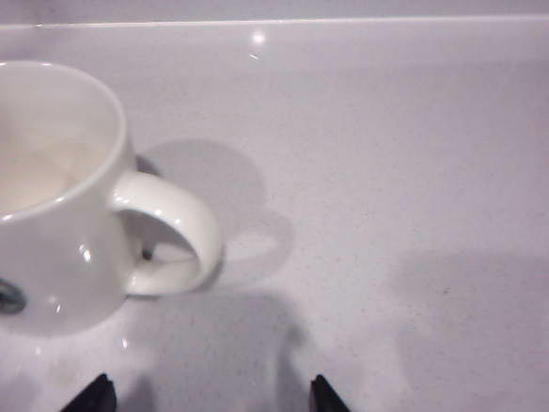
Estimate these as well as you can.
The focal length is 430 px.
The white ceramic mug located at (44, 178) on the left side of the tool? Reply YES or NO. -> YES
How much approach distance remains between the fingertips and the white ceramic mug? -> 116 mm
